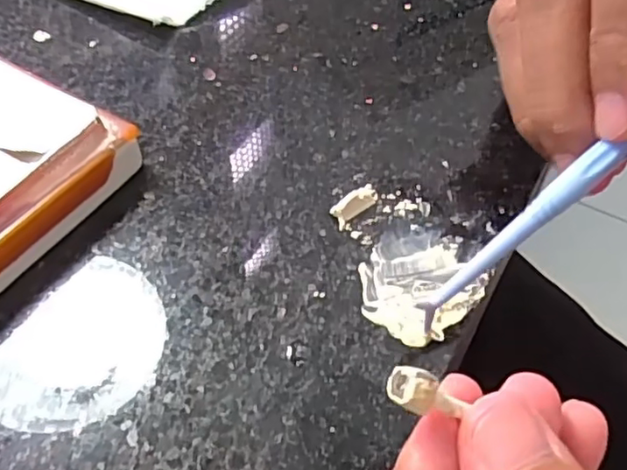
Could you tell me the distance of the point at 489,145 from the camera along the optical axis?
182mm

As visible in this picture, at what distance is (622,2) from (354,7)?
117 millimetres

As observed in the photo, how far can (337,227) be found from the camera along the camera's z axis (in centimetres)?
16.3

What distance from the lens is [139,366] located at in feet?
0.46

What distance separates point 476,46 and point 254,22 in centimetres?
7.7

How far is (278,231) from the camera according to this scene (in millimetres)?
162

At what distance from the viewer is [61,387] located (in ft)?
0.45

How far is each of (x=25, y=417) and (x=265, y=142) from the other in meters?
0.09

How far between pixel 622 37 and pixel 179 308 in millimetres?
113

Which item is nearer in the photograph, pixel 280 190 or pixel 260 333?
pixel 260 333

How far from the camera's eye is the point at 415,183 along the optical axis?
172mm

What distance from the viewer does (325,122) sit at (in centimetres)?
18.7

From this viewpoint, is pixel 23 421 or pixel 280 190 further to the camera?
pixel 280 190

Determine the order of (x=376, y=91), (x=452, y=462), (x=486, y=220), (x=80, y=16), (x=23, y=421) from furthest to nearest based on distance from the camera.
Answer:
(x=80, y=16) > (x=376, y=91) > (x=486, y=220) > (x=23, y=421) > (x=452, y=462)

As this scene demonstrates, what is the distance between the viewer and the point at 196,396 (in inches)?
5.34

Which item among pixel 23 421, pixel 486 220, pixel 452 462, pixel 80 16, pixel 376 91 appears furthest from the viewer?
pixel 80 16

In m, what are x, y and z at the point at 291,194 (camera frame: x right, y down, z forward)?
(-0.006, -0.011, 0.170)

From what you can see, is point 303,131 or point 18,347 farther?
point 303,131

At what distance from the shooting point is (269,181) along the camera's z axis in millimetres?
172

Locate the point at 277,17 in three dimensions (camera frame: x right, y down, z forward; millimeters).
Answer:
(-13, -77, 218)

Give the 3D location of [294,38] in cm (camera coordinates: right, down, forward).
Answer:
(-0.6, -6.8, 21.1)

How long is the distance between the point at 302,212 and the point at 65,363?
0.221 ft
